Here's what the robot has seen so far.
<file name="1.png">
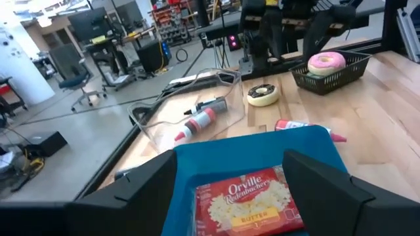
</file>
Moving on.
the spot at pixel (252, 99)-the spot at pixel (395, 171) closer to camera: the spot at pixel (395, 171)
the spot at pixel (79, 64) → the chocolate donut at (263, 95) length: 14.7 ft
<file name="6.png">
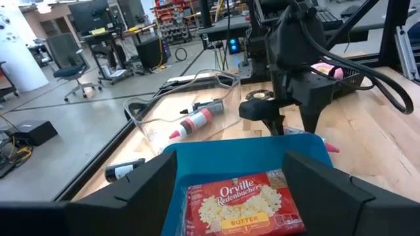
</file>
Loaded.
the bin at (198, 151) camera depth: 1.2 ft
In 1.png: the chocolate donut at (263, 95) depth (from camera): 1.8 ft
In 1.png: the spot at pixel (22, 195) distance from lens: 7.1 ft
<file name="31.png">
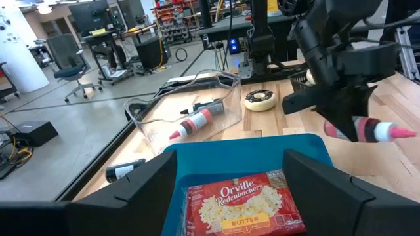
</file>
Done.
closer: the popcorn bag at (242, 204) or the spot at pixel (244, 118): the popcorn bag at (242, 204)
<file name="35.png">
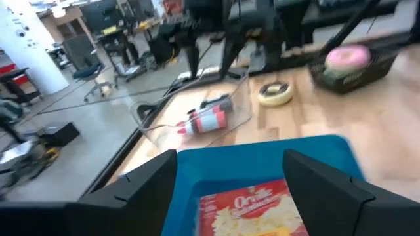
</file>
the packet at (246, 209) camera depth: 0.9 ft
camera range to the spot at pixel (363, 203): 0.2 ft
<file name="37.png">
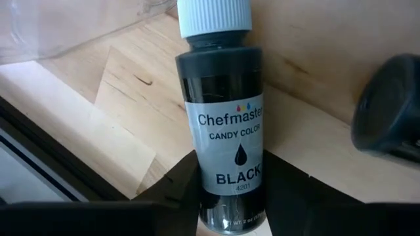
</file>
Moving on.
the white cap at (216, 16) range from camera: 0.2 ft
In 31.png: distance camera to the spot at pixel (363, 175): 1.0 ft
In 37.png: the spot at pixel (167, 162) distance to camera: 0.5 ft
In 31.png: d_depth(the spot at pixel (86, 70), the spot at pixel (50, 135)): 3.9 ft
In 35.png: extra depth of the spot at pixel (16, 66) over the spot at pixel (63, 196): 7.6 ft
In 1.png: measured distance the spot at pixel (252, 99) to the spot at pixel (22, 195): 9.0 ft
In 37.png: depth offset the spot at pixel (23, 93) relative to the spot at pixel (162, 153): 0.1 ft
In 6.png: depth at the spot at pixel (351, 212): 0.2 ft
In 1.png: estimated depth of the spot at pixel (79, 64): 13.1 ft
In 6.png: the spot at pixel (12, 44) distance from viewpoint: 14.0 ft
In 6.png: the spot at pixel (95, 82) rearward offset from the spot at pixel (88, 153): 6.8 ft
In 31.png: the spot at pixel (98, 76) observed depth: 14.9 ft
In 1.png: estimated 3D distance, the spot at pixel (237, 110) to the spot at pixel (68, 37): 19.2 ft
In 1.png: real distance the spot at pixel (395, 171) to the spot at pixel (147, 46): 15.2 ft
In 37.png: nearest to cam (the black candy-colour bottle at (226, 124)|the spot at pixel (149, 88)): the black candy-colour bottle at (226, 124)
